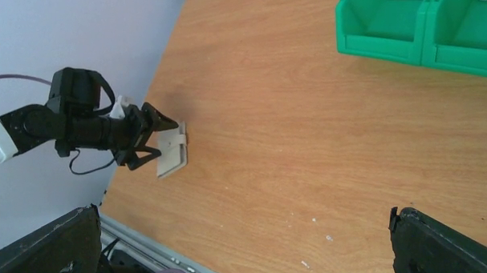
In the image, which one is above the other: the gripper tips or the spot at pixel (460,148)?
The spot at pixel (460,148).
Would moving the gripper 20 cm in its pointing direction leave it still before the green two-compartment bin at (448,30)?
Yes.
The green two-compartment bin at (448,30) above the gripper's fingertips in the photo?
Yes.
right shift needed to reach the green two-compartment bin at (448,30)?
Yes.
